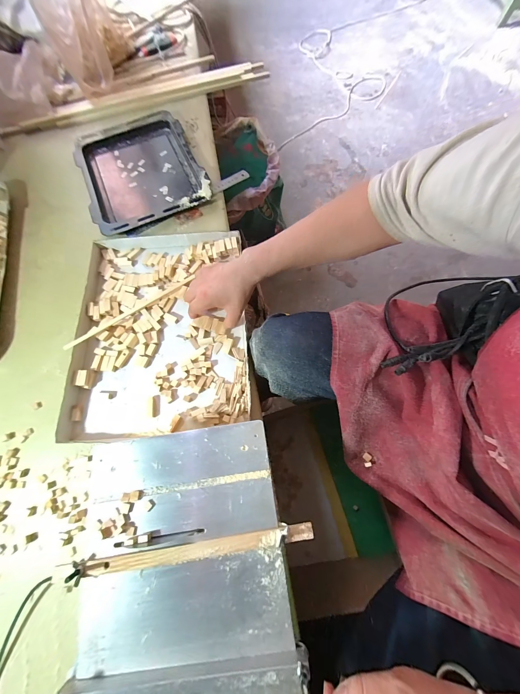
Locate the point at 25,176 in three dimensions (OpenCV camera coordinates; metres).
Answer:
(-0.597, -0.433, 0.633)

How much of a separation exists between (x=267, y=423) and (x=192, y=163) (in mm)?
686

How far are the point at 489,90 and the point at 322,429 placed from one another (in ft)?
8.499

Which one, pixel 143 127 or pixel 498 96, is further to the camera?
pixel 498 96

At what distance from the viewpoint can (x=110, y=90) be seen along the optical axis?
0.707 m

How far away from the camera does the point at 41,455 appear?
40.7 centimetres

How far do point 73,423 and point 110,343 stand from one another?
0.147 m

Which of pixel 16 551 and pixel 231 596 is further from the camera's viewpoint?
pixel 16 551

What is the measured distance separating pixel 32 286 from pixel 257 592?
2.136ft

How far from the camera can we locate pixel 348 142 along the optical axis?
5.175ft

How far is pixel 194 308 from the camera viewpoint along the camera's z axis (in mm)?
422

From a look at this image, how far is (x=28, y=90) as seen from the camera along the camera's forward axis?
0.648 metres

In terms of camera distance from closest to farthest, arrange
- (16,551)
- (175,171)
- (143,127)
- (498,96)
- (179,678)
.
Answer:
1. (179,678)
2. (16,551)
3. (175,171)
4. (143,127)
5. (498,96)

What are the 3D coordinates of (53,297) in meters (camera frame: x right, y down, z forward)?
(-0.420, -0.101, 0.505)

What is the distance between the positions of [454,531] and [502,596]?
6.6 centimetres

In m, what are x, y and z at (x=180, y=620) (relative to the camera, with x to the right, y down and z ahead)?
(-0.082, 0.285, 0.259)

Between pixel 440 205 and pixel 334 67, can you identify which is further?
pixel 334 67

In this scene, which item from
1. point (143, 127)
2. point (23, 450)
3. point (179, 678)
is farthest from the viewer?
point (143, 127)

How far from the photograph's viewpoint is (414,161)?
0.815ft

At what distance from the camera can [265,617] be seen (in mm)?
260

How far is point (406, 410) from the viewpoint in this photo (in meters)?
0.363

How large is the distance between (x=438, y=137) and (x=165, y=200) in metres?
1.984

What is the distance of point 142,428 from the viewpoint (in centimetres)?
41.3
